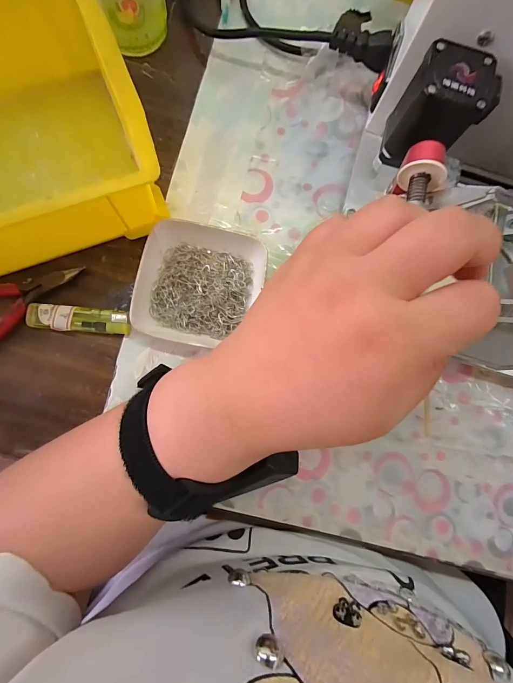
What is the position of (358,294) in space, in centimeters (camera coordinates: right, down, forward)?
(3.7, -1.7, 11.6)

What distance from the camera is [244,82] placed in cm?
30.2

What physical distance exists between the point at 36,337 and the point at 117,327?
0.215ft

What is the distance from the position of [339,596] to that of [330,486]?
80 mm

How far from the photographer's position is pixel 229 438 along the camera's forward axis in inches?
5.47

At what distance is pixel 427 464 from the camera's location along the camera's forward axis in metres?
0.268

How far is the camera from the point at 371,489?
262 millimetres

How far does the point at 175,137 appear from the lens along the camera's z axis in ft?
0.970

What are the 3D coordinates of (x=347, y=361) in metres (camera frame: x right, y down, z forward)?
(0.033, 0.007, 0.115)

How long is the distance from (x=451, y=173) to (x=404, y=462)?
0.217 m

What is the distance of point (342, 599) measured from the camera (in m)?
0.187

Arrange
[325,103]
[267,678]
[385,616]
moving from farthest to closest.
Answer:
[325,103] > [385,616] > [267,678]

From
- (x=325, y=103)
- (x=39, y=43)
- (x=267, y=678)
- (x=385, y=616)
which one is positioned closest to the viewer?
(x=267, y=678)

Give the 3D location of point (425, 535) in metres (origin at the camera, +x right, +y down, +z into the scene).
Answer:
(0.138, 0.158, 0.258)

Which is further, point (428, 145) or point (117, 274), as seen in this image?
point (117, 274)

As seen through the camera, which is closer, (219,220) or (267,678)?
(267,678)

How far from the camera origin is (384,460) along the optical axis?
0.267m

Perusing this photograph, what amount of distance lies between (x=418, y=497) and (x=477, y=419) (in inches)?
3.36

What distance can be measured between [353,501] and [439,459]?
0.269ft

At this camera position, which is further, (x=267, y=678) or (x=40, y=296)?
(x=40, y=296)

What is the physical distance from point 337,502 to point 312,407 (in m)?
0.180

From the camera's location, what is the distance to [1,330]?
0.247 m

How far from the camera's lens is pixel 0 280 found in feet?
0.854
